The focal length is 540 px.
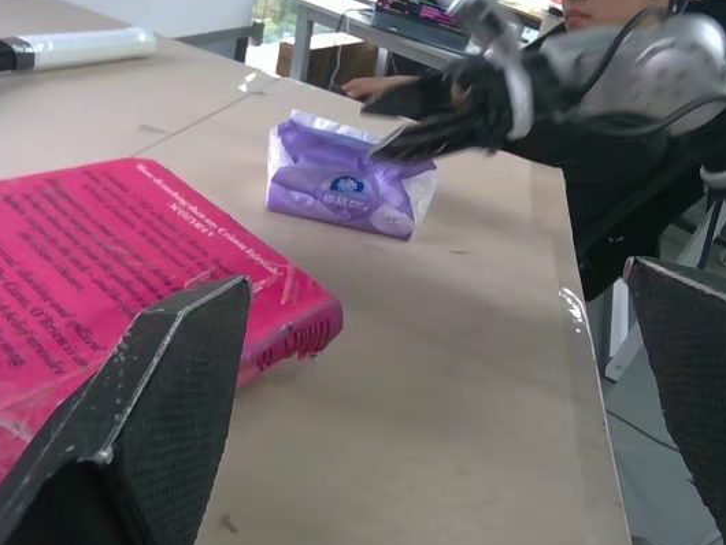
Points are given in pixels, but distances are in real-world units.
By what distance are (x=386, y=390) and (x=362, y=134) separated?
0.713ft

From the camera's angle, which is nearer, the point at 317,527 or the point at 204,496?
the point at 204,496

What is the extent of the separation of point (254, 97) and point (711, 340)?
58.3 cm

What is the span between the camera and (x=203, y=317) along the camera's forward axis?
3.19 inches

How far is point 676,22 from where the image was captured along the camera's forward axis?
0.33m

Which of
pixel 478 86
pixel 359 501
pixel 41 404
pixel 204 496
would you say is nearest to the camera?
pixel 204 496

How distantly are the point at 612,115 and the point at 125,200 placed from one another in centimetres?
30.3

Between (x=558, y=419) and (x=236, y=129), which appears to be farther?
(x=236, y=129)

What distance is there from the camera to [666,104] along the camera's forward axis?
334 millimetres

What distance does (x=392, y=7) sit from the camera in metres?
1.47

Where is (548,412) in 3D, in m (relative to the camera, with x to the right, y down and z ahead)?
(0.106, 0.080, 0.307)

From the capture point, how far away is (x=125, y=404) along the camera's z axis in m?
0.06

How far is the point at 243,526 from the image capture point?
213mm

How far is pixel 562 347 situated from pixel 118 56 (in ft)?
1.69

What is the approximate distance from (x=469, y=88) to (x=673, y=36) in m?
0.13

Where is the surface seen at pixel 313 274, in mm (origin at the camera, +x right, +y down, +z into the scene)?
(-33, 1, 360)

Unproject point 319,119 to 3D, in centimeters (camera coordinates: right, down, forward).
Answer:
(-3.3, -11.7, 41.4)

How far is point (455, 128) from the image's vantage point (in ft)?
1.14

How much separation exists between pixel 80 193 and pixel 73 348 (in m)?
0.11

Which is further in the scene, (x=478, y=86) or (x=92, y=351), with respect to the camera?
(x=478, y=86)

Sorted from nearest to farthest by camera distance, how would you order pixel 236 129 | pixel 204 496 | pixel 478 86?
1. pixel 204 496
2. pixel 478 86
3. pixel 236 129

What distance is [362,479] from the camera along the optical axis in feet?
0.80

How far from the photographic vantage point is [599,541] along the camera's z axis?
24.6 cm
